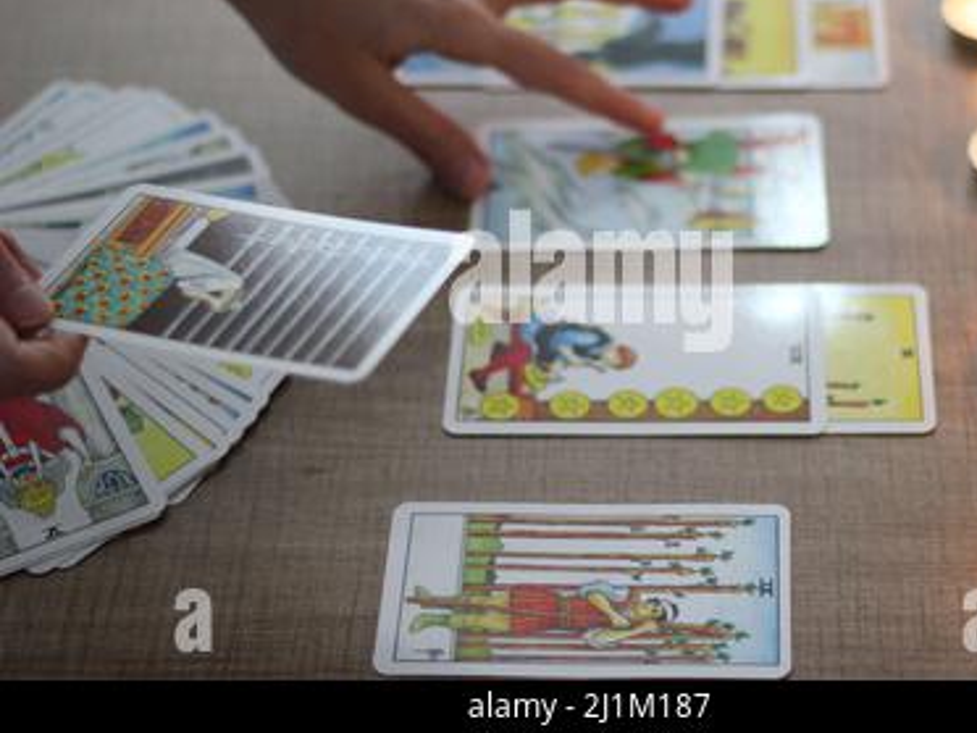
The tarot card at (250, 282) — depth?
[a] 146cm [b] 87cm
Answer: [b]
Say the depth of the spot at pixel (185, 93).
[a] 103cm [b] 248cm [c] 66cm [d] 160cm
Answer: [a]
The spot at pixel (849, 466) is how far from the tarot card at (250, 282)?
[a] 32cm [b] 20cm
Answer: [b]
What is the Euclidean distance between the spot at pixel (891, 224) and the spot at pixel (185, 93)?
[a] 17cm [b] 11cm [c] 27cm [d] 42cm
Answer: [c]
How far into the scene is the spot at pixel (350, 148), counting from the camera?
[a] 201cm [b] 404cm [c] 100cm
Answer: [c]
